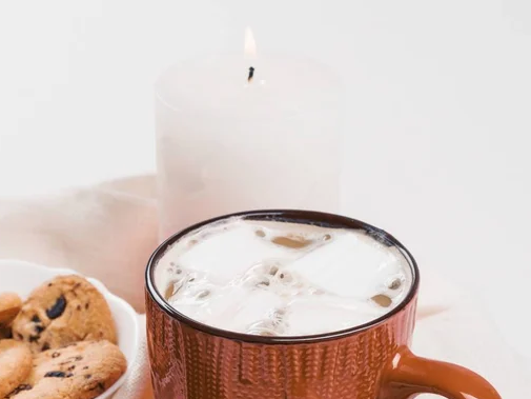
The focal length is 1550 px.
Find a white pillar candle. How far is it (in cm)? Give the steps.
Location: (246, 136)
Opposite edges: (158, 159), (341, 113)
Apparent size = sqrt((341 - 158)^2 + (159 - 113)^2) = 189 px
Actual size ≈ 7.3 cm
Distance = focal length * actual size / apparent size = 1550 * 7.3 / 189 = 59.9 cm
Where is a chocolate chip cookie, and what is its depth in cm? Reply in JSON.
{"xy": [58, 384], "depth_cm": 54.2}
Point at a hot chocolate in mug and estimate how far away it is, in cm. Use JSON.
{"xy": [298, 381], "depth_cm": 48.1}
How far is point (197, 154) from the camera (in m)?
0.596
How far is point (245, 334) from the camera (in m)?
0.475
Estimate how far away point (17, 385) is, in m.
0.545
